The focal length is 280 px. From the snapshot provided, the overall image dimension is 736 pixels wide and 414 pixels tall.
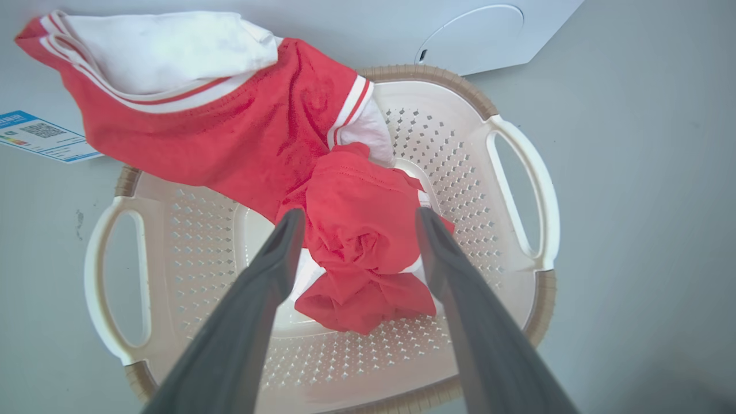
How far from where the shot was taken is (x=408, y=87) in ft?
0.747

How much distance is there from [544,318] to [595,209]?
25.2cm

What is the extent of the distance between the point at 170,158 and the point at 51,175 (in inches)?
12.04

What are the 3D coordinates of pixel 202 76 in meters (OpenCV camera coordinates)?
(-0.106, -0.080, 0.182)

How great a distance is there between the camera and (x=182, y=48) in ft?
0.569

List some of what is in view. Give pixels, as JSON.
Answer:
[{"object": "cream basket", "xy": [520, 172]}, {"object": "blue label", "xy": [40, 134]}]

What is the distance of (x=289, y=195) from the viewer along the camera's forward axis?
263 millimetres

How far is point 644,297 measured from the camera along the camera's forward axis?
32.4cm

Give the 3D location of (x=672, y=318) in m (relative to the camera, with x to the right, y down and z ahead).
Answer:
(0.368, 0.144, 0.317)

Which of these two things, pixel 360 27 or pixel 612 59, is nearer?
pixel 360 27

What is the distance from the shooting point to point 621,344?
1.036ft

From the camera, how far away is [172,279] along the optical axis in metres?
0.230

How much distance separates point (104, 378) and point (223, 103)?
0.369 meters

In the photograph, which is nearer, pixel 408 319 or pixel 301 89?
pixel 301 89

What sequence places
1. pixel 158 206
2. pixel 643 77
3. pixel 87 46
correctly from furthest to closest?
pixel 643 77
pixel 158 206
pixel 87 46

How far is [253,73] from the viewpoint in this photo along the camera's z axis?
200mm

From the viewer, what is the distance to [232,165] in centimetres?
22.6

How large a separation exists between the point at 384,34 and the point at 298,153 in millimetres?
128
